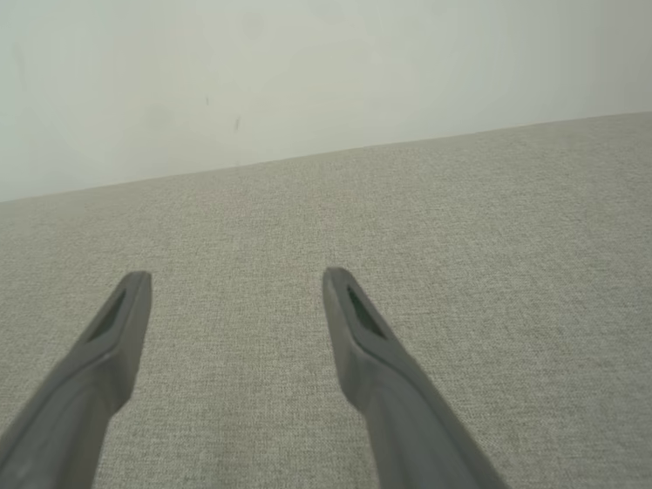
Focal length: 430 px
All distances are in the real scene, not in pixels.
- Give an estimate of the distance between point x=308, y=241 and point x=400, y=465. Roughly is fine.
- Roughly 22 cm
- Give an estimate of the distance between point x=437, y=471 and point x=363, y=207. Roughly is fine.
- Roughly 26 cm
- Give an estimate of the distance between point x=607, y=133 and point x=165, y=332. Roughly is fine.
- Roughly 39 cm
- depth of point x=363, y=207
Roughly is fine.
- Roughly 31 cm
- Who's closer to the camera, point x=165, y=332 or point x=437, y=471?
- Point x=437, y=471
